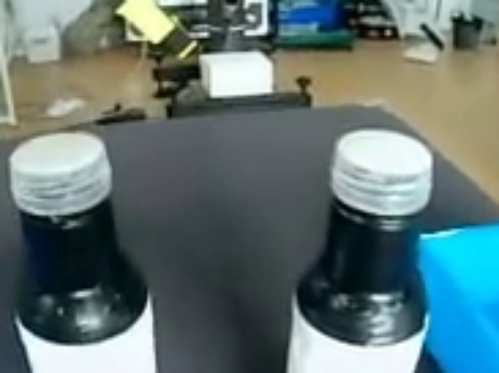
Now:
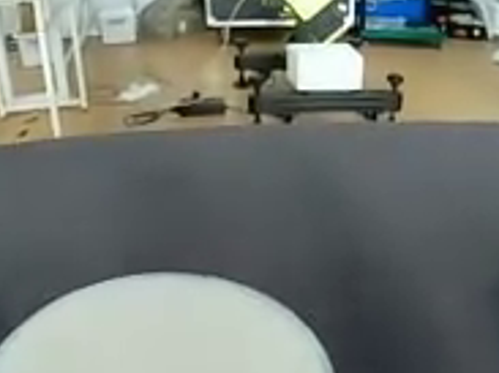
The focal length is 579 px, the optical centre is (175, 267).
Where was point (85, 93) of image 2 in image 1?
[14, 111]
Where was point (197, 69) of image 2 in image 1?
[118, 82]
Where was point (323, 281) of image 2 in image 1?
[194, 219]
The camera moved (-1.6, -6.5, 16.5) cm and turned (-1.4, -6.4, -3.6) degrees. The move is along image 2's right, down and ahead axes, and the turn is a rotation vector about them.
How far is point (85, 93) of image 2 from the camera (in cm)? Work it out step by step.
Same point in image 1: (14, 111)
Lens distortion: too large to triangulate
Depth ~ 290.9 cm
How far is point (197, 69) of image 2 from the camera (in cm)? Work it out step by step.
Same point in image 1: (118, 82)
Lens distortion: too large to triangulate
Depth ~ 309.3 cm
